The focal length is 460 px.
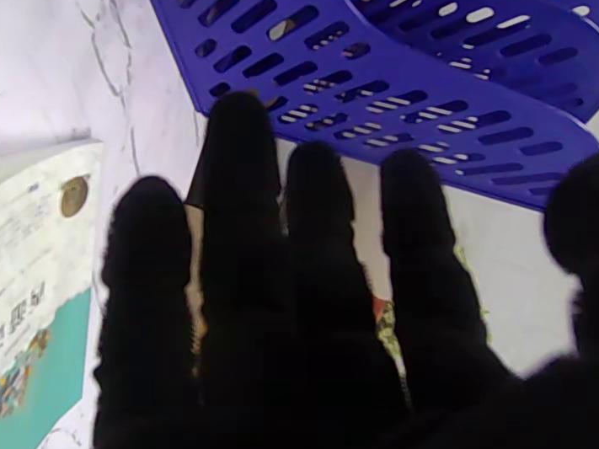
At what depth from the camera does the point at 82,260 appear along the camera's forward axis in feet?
1.191

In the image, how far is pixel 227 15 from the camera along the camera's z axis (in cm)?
27.4

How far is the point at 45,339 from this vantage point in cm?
34.4

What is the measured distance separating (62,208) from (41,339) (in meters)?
0.104

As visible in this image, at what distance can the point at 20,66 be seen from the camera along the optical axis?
235 mm

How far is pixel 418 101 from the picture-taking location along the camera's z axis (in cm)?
26.9

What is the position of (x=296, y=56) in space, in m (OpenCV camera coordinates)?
(-0.002, -0.104, 0.278)

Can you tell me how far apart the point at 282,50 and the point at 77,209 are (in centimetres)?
18.8

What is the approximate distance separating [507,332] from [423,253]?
0.511m

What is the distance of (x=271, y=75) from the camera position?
0.301 m

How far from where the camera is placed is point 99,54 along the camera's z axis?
0.975ft

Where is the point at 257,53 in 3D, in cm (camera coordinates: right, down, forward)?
(-2.7, -11.0, 29.0)

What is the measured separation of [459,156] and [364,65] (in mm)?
88

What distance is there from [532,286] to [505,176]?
314 millimetres

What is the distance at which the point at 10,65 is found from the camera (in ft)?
0.747

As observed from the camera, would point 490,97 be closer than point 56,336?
Yes

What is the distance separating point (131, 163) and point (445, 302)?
0.346 metres

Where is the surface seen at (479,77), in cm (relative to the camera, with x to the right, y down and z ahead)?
(9.4, -7.7, 24.0)

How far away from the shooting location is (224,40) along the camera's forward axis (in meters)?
0.293
